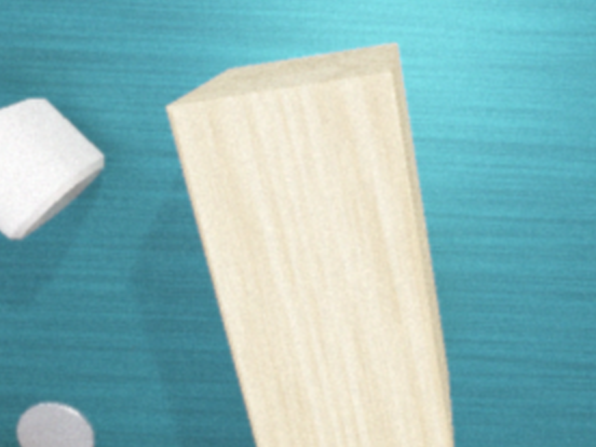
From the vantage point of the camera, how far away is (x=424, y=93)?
218mm

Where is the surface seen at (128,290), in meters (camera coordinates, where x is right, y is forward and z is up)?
(-0.048, 0.246, -0.020)

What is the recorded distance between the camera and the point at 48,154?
205mm

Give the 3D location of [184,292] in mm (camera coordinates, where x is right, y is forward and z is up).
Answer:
(-32, 244, -20)

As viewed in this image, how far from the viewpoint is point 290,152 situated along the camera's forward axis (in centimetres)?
16.5

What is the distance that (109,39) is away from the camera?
0.226 meters

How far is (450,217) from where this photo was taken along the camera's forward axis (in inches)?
8.93

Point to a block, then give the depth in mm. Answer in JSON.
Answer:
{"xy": [322, 271], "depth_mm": 172}

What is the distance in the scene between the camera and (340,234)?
0.169 metres

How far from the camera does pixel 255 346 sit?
0.179 m

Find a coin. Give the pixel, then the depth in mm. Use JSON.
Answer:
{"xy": [57, 435], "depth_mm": 262}

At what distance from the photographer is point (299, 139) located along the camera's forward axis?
164 mm

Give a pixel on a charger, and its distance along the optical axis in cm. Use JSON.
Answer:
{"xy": [7, 154], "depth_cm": 20.0}
